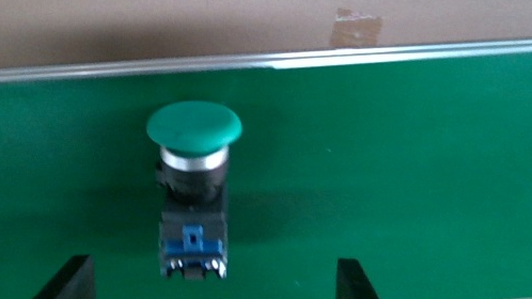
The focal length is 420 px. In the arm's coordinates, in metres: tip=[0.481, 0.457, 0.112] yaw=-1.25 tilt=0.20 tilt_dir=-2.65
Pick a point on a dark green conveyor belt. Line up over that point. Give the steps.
Dark green conveyor belt: pixel (415, 182)
Going straight down, the gripper lands at: (219, 253)
Gap right in the picture ≈ 0.098 m
Gap up in the picture ≈ 0.011 m
Picture right, in the arm's axes = (cos(yaw), sin(yaw)) = (cos(-1.25), sin(-1.25)) = (0.315, -0.949)
Picture up, in the arm's axes = (-sin(yaw), cos(yaw)) = (0.949, 0.315)
Move = gap right * picture right + gap up * picture up = 0.098 * (0.315, -0.949) + 0.011 * (0.949, 0.315) = (0.041, -0.090) m
Target = tip + move = (0.481, 0.457) + (0.041, -0.090) = (0.522, 0.367) m
Length of the move = sqrt(0.041^2 + (-0.090)^2) = 0.099 m
Lined up before the move (within 0.02 m)? 0.099 >= 0.02, so no
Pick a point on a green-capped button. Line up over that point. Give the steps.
Green-capped button: pixel (192, 182)
Going straight down, the gripper lands at: (219, 253)
Gap right in the picture ≈ -0.011 m
Gap up in the picture ≈ 0.026 m
Picture right, in the arm's axes = (cos(yaw), sin(yaw)) = (cos(-1.25), sin(-1.25)) = (0.315, -0.949)
Picture up, in the arm's axes = (-sin(yaw), cos(yaw)) = (0.949, 0.315)
Move = gap right * picture right + gap up * picture up = -0.011 * (0.315, -0.949) + 0.026 * (0.949, 0.315) = (0.021, 0.019) m
Target = tip + move = (0.481, 0.457) + (0.021, 0.019) = (0.502, 0.476) m
Length of the move = sqrt(0.021^2 + 0.019^2) = 0.028 m
Lined up before the move (within 0.02 m)? 0.028 >= 0.02, so no
